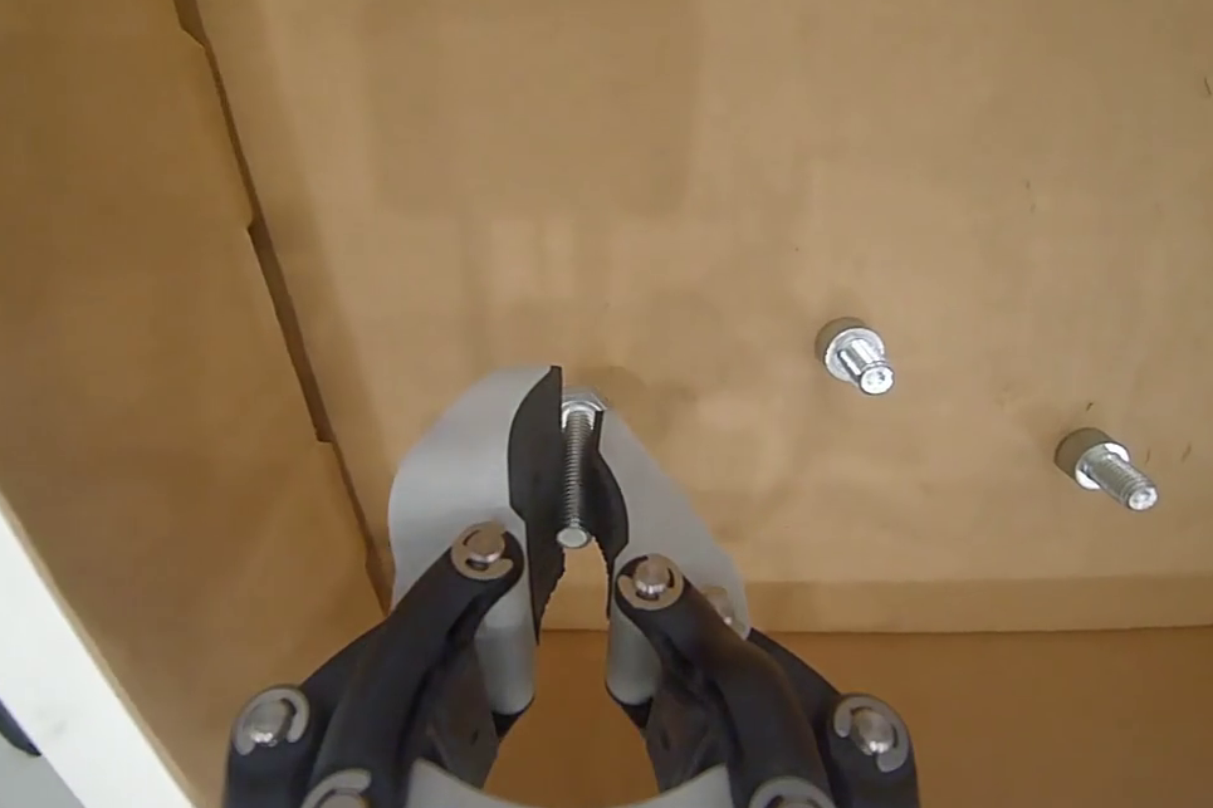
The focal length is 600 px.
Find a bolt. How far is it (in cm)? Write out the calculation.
Pixel: (1100, 464)
Edge pixels: (1061, 440), (1156, 501)
Apparent size = √((1156 − 1061)² + (501 − 440)²) = 113 px
True size ≈ 2.3 cm
Distance from the camera = focal length × true size ÷ apparent size = 600 × 2.3 ÷ 113 = 12.2 cm
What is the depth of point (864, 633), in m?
0.172
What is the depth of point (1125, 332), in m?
0.126
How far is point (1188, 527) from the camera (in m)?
0.143
